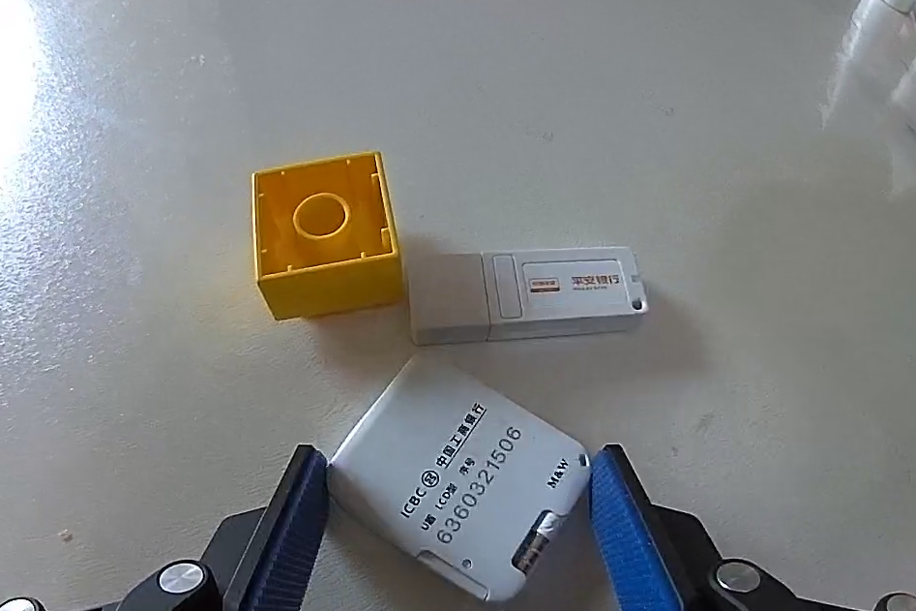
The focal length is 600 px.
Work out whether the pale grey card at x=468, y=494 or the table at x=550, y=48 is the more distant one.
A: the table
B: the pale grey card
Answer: A
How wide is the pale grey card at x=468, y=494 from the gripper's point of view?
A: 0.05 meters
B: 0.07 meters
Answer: A
